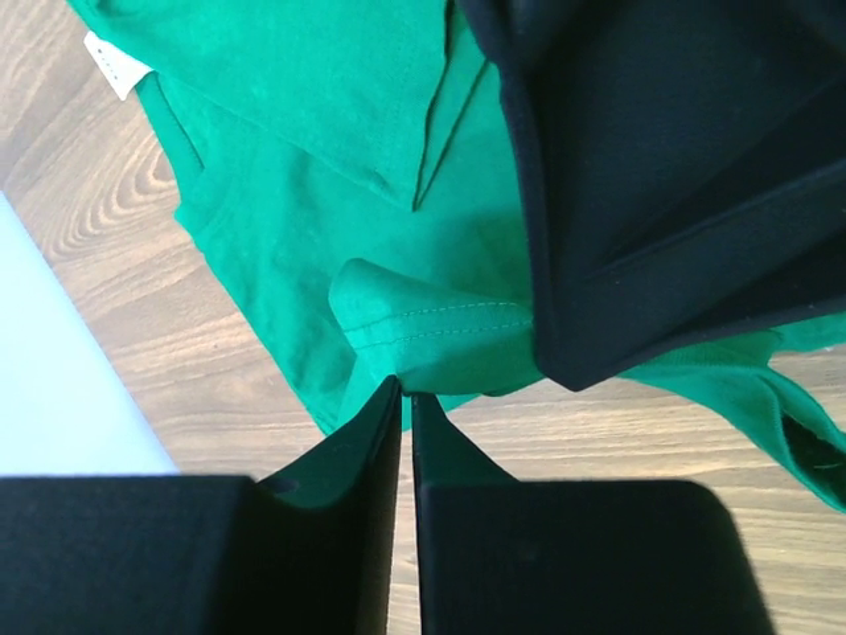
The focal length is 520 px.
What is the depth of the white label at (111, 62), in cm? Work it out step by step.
Real size ~ 3.5 cm
Edges: (84, 37), (135, 84)
Apparent size = sqrt((135 - 84)**2 + (84 - 37)**2) = 69 px
Depth = focal length * real size / apparent size = 520 * 3.5 / 69 = 26.4 cm
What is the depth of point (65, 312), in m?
0.414
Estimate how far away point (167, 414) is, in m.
0.424
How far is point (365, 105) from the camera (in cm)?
20.3
